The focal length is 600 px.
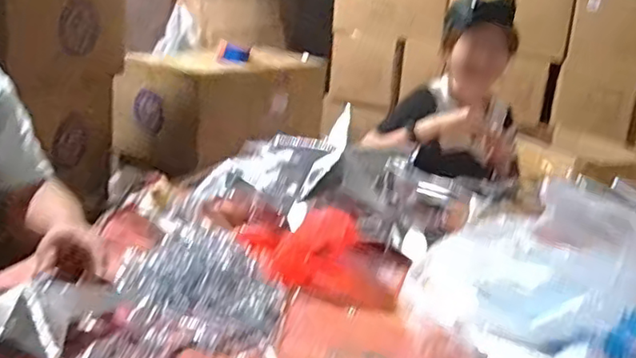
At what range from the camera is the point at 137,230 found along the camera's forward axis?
1.134 m

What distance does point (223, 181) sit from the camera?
112.6 cm

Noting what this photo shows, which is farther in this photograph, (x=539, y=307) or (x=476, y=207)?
(x=476, y=207)

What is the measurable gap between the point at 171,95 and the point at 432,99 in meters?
1.501

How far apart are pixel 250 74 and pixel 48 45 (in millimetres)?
947

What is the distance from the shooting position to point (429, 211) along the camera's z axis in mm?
1195

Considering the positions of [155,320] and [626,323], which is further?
[155,320]

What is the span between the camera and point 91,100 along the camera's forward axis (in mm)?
2261

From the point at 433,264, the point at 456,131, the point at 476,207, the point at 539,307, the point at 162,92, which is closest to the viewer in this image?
the point at 539,307

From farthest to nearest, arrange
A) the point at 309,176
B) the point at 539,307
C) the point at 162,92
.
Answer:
the point at 162,92, the point at 309,176, the point at 539,307

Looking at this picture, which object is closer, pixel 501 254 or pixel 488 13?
pixel 501 254

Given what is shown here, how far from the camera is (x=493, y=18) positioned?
1330mm

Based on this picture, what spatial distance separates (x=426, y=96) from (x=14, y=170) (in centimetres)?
90.0

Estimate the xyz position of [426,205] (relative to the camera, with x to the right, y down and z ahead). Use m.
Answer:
(0.222, 0.052, 1.191)

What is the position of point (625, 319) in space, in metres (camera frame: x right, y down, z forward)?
(0.387, 0.176, 0.731)

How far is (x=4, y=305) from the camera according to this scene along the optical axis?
0.775 meters

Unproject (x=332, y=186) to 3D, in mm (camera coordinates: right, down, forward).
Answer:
(30, 11, 1094)

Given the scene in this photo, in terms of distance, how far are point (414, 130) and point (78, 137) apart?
1387 millimetres

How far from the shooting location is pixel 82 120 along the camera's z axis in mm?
2227

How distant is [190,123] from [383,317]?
6.374 ft

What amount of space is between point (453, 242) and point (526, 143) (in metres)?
1.899

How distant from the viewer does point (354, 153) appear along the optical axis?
1.107m

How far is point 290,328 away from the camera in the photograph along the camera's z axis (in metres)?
0.834
